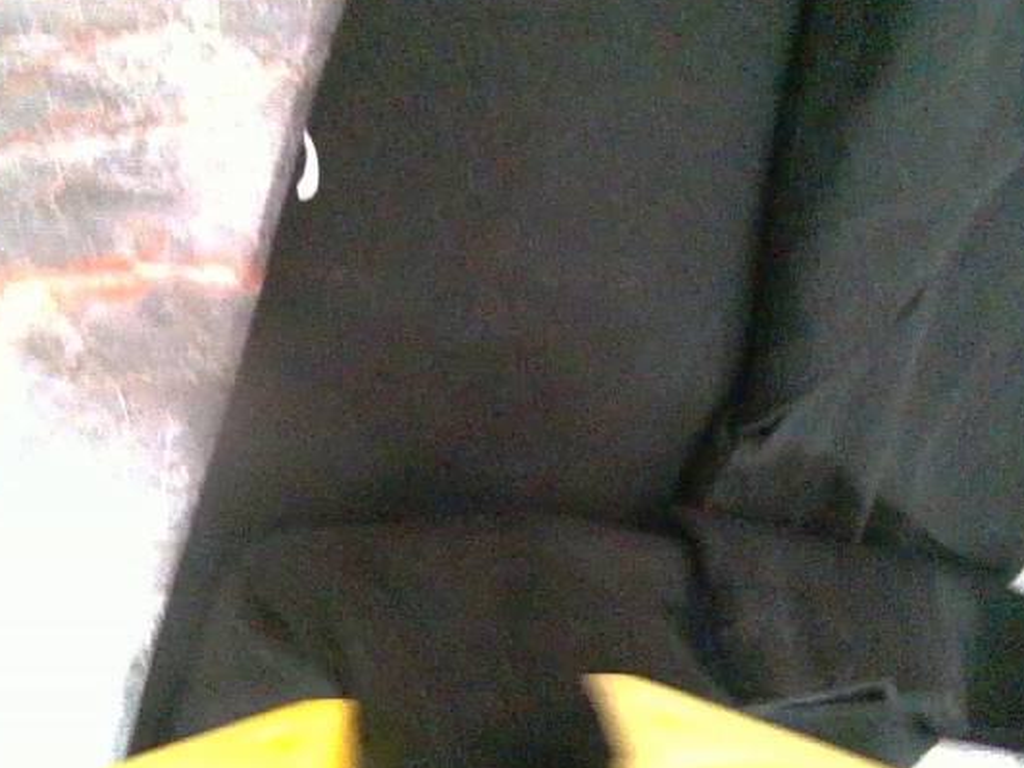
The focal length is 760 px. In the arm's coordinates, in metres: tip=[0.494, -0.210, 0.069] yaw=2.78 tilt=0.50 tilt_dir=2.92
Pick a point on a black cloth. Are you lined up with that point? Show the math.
Black cloth: at (661, 366)
Going straight down, the gripper lands at: (419, 655)
Gap right in the picture ≈ 0.067 m
Gap up in the picture ≈ 0.023 m
Picture right, in the arm's axes = (cos(yaw), sin(yaw)) = (cos(2.78), sin(2.78)) = (-0.935, 0.354)
Picture up, in the arm's axes = (-sin(yaw), cos(yaw)) = (-0.354, -0.935)
Move = gap right × picture right + gap up × picture up = 0.067 × (-0.935, 0.354) + 0.023 × (-0.354, -0.935) = (-0.071, 0.002) m
New position = tip + move = (0.494, -0.210) + (-0.071, 0.002) = (0.423, -0.208) m
Length of the move = √((-0.071)² + 0.002²) = 0.071 m
Lined up (within 0.02 m)? 0.071 ≥ 0.02, so no
